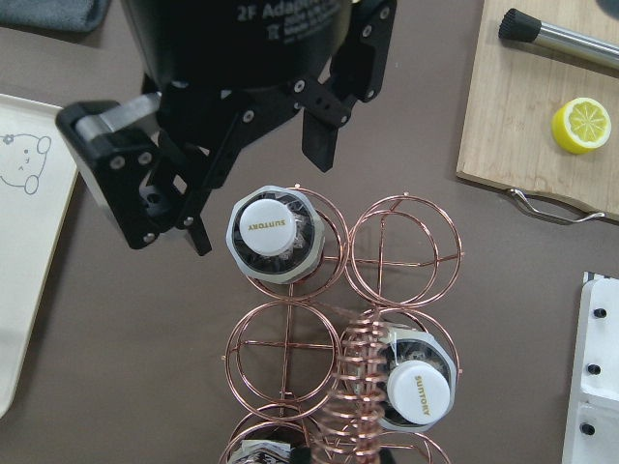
Question: I'd like the distance from the camera to the point at (x=214, y=38). Use a full sentence.
Answer: The point at (x=214, y=38) appears at a camera distance of 13.2 cm.

Question: From this vantage point, how far off is the point at (x=447, y=188)? Use a full sentence.
Answer: From the lens, the point at (x=447, y=188) is about 49.5 cm away.

Question: For the point at (x=318, y=422) and the point at (x=393, y=113), whose distance to the camera is larger? Use a full sentence.
Answer: In this photo, of the point at (x=318, y=422) and the point at (x=393, y=113), the more distant one is the point at (x=393, y=113).

Question: What depth would a depth sensor at the camera report for the point at (x=76, y=348)? Use a full sentence.
Answer: The camera depth at the point at (x=76, y=348) is 41.8 cm.

